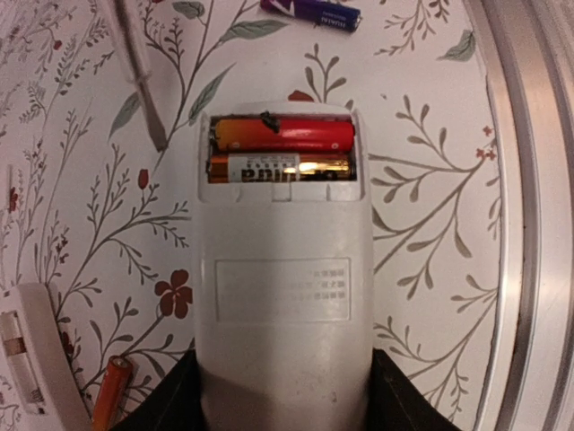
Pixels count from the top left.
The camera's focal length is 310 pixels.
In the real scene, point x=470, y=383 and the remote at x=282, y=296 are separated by 82 millimeters, point to point.
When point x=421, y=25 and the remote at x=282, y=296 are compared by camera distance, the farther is point x=421, y=25.
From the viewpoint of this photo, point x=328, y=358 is 79 millimeters away.
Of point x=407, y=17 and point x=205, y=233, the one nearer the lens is point x=205, y=233.
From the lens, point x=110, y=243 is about 114 millimeters away.
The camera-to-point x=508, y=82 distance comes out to 100 millimeters.
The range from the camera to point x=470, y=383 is 88 millimeters.
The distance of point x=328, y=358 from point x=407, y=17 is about 138 millimeters.
